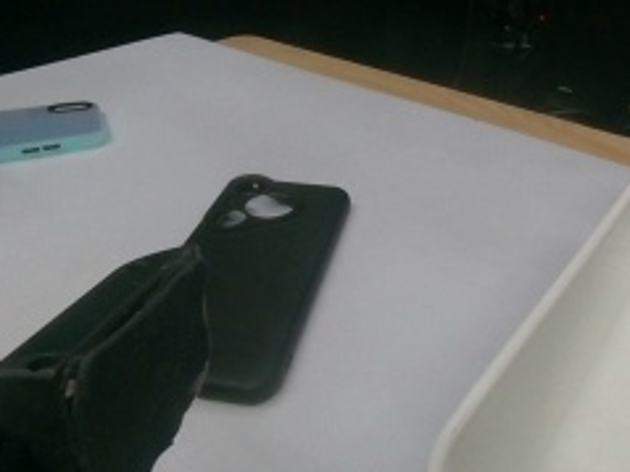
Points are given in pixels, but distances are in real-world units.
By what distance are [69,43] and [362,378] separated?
4.169ft

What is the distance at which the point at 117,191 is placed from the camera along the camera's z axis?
15.20 inches

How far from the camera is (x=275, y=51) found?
69.0cm

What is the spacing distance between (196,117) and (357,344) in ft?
0.957

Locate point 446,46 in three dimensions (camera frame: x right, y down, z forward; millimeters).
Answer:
(362, -519, 1536)

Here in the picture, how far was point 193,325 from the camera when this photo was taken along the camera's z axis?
8.8 cm

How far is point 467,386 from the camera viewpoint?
23.3cm

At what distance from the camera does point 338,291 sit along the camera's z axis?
289 mm

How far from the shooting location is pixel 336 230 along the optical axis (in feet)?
1.054

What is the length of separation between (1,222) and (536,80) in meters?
1.963

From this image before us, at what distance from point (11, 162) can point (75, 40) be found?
993mm

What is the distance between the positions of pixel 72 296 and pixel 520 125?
384 millimetres

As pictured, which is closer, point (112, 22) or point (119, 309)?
point (119, 309)

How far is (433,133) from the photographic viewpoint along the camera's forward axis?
44.3 centimetres

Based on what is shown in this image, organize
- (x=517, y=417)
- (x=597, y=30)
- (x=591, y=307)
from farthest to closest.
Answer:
(x=597, y=30)
(x=591, y=307)
(x=517, y=417)

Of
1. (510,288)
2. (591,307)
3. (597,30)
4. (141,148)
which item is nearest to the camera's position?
(591,307)

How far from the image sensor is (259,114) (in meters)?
0.484

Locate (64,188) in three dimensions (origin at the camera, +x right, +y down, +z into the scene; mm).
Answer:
(-158, -30, 392)

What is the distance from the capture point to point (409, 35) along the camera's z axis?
5.088ft

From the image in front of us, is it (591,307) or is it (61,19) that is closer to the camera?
(591,307)

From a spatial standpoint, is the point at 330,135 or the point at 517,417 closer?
the point at 517,417

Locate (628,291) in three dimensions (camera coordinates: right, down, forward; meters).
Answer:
(0.150, 0.026, 0.257)

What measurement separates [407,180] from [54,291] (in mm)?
216
